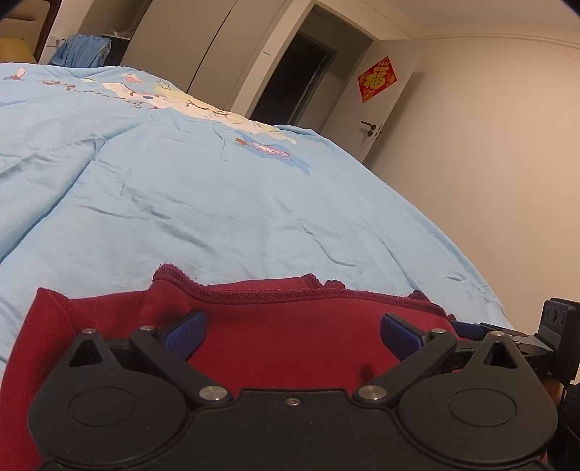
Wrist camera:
Prompt: camera to the spot at pixel (318, 74) distance pls
Response: 364.3 cm

Prompt: The spot at pixel (76, 291) and the spot at pixel (268, 121): which of them is farther from the lens?
Response: the spot at pixel (268, 121)

Prompt: Find the real distance, not the image one, between the spot at pixel (76, 291) and the spot at pixel (106, 312).
Response: 2.1 cm

Prompt: Is the separation between the spot at pixel (131, 105) and the camera under 40 cm? (Y/N)
Response: N

Prompt: From the camera's point of view, is the spot at pixel (497, 337) more than 4.3 cm away? (Y/N)
Response: Y

